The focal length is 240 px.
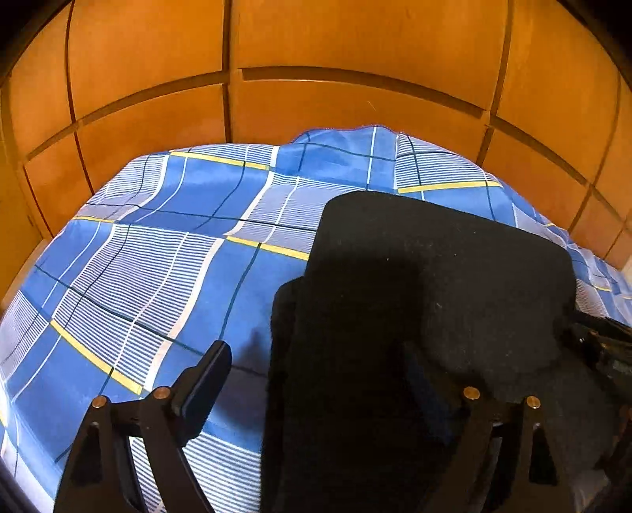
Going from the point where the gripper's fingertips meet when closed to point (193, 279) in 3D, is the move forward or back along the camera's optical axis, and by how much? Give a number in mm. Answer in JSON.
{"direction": "forward", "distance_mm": 63}

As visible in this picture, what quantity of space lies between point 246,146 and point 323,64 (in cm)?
16.8

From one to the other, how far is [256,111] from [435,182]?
291mm

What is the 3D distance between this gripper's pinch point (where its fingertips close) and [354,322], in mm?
23

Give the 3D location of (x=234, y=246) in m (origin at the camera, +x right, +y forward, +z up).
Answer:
(-0.077, 0.226, 0.023)

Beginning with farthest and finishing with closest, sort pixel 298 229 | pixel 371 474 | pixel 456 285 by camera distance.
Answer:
pixel 298 229, pixel 456 285, pixel 371 474

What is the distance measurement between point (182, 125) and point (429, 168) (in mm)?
409

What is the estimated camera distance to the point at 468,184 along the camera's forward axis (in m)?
0.272

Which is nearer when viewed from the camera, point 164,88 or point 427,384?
point 427,384

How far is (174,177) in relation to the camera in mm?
319

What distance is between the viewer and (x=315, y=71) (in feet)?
0.877

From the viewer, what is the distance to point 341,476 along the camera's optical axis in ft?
0.245

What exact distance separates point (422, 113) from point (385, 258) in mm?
303

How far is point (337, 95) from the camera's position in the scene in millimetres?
294

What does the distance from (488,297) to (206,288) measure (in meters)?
0.215

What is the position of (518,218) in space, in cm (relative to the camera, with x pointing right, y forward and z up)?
(28.7, 24.5, 7.1)

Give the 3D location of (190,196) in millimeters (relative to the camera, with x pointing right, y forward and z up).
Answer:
(-172, 296, 102)

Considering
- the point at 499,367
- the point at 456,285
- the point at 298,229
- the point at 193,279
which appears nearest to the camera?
the point at 499,367

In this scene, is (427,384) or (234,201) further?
(234,201)

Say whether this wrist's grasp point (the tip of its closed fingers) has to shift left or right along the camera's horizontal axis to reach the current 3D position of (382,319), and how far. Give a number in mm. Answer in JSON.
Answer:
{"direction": "right", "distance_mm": 37}

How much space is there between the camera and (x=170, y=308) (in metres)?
0.168

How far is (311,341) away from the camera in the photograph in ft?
0.387

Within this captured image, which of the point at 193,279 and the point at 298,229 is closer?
the point at 193,279

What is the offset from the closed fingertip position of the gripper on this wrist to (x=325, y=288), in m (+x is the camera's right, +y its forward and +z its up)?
(0.007, 0.005, 0.024)

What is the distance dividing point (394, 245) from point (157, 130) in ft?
1.499

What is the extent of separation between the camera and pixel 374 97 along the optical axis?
0.951ft

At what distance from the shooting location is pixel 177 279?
0.190 m
